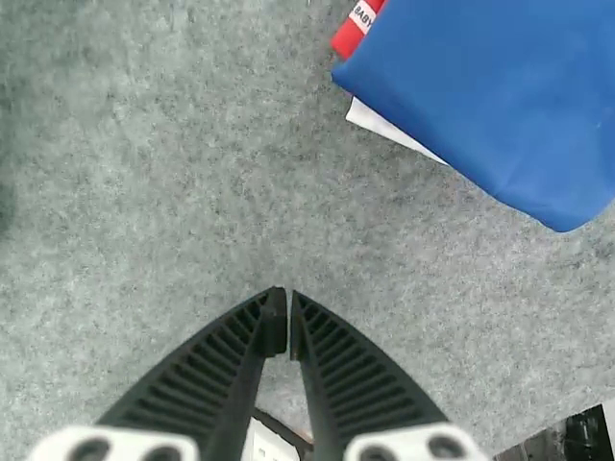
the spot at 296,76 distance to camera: 236 mm.
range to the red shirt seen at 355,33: 216 mm.
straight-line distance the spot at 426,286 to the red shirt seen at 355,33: 149 mm.
